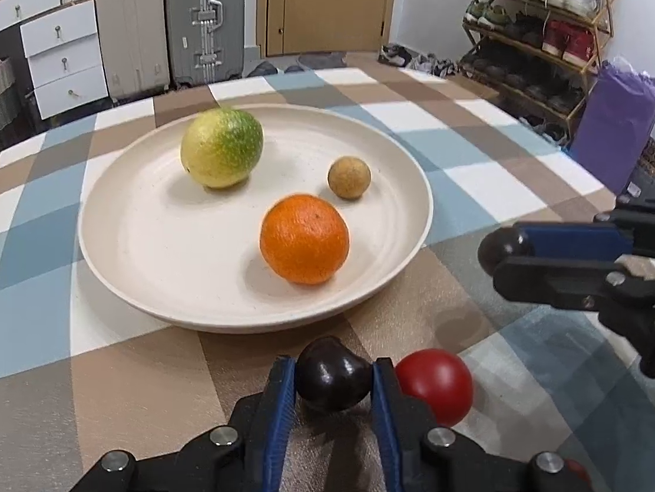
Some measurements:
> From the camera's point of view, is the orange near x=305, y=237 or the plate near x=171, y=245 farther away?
the plate
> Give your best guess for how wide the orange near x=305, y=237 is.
roughly 3.9 centimeters
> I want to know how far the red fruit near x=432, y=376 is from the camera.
roughly 11.8 centimeters
